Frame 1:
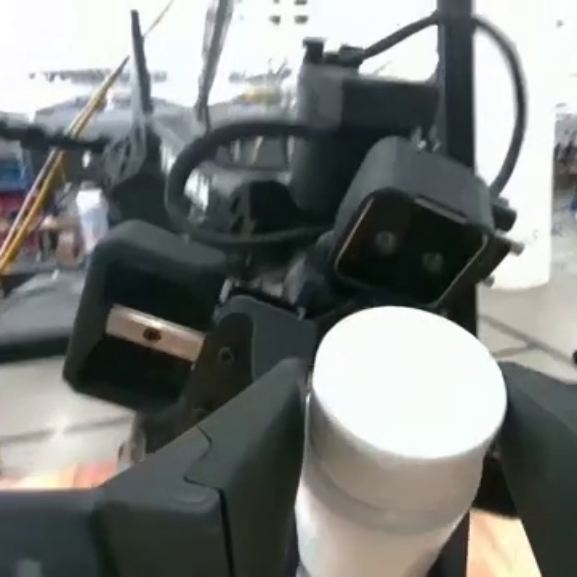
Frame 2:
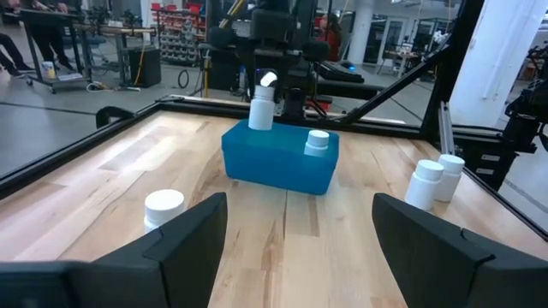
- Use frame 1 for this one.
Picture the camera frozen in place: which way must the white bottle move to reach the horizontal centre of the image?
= left
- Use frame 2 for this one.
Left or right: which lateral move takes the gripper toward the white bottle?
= right
